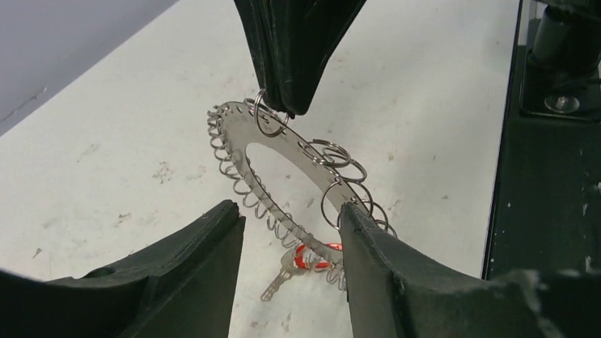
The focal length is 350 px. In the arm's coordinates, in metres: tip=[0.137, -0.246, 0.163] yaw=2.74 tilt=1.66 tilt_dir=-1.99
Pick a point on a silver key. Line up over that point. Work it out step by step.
Silver key: pixel (291, 270)
Where the gripper would land: (332, 334)
Gap right in the image ≈ -0.033 m
Gap up in the image ≈ 0.054 m
Image right, in the arm's axes = (cos(yaw), sin(yaw)) = (cos(2.74), sin(2.74)) = (-0.920, 0.391)
Image up, in the arm's axes = (-sin(yaw), cos(yaw)) = (-0.391, -0.920)
Move = gap right · image right + gap up · image up = -0.033 · (-0.920, 0.391) + 0.054 · (-0.391, -0.920) = (0.009, -0.063) m
Target = tip + move = (0.137, -0.246) + (0.009, -0.063) = (0.146, -0.309) m
Distance to move = √(0.009² + (-0.063)²) = 0.064 m
Lined up already (within 0.02 m)? 0.064 ≥ 0.02, so no
